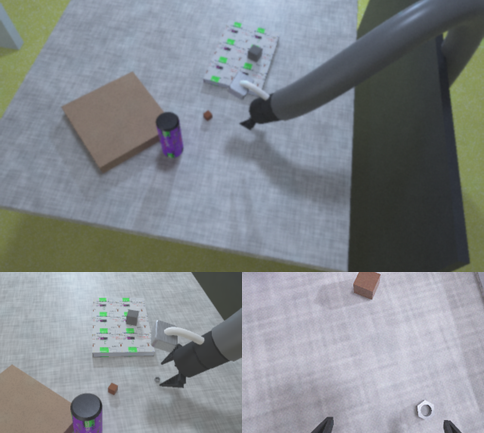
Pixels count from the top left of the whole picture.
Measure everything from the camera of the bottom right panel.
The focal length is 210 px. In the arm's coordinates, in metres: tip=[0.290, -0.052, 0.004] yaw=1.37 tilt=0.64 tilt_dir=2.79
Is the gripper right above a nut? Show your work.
Nut: pixel (430, 410)
Going straight down, the gripper lands at: (378, 407)
Offset right in the picture ~ 0.041 m
Offset up in the picture ~ -0.001 m
Picture right, in the arm's axes = (cos(yaw), sin(yaw)) = (cos(1.37), sin(1.37)) = (0.199, 0.980)
Picture up, in the arm's axes = (-sin(yaw), cos(yaw)) = (-0.980, 0.199)
Move = offset right * picture right + offset up * picture up = 0.041 * (0.199, 0.980) + (-0.001) * (-0.980, 0.199) = (0.009, 0.040) m
New position = tip + move = (0.290, -0.052) + (0.009, 0.040) = (0.299, -0.012) m
Length of the move = sqrt(0.009**2 + 0.040**2) = 0.041 m
Lined up (within 0.02 m)? 0.041 >= 0.02, so no
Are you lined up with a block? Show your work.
Block: pixel (366, 283)
Going straight down, the gripper lands at: (378, 407)
Offset right in the picture ~ -0.014 m
Offset up in the picture ~ 0.098 m
Picture right, in the arm's axes = (cos(yaw), sin(yaw)) = (cos(1.37), sin(1.37)) = (0.199, 0.980)
Picture up, in the arm's axes = (-sin(yaw), cos(yaw)) = (-0.980, 0.199)
Move = offset right * picture right + offset up * picture up = -0.014 * (0.199, 0.980) + 0.098 * (-0.980, 0.199) = (-0.099, 0.006) m
New position = tip + move = (0.290, -0.052) + (-0.099, 0.006) = (0.191, -0.046) m
Length of the move = sqrt((-0.099)**2 + 0.006**2) = 0.099 m
Lined up (within 0.02 m)? 0.099 >= 0.02, so no
